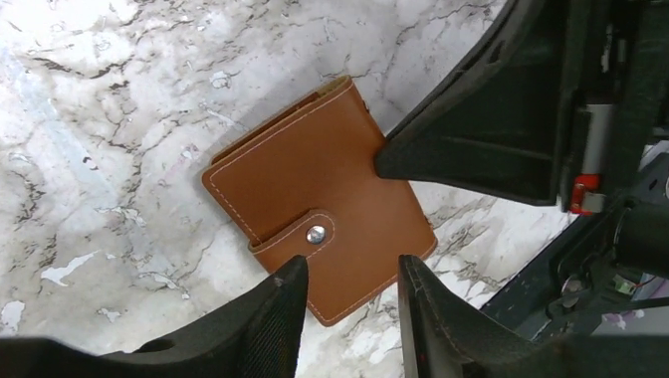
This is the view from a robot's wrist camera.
what depth is the spot at (417, 358) at
In cm, please. A rough figure will do.
9 cm
Quick one: depth of the card holder at (306, 200) (cm)? A rough figure will do.
20 cm
Is it the case that the spot at (244, 330) is closer to the camera than the spot at (267, 12)? True or false?
true
How much farther into the scene does the spot at (442, 271) lie than the spot at (251, 345) (cm)? A rough figure will do.
20 cm
What distance is there between the card holder at (306, 200) and the spot at (417, 358) (cm)? A rough figure will do.
12 cm
Tell me how far it is between the spot at (267, 12) and the spot at (87, 324). In cm, please. A rough figure will do.
15 cm
What depth does the camera see the spot at (512, 19) at (cm)? A rough figure will do.
15 cm
Does the gap between the lens and the spot at (87, 324) exceed 32 cm? True or false?
false
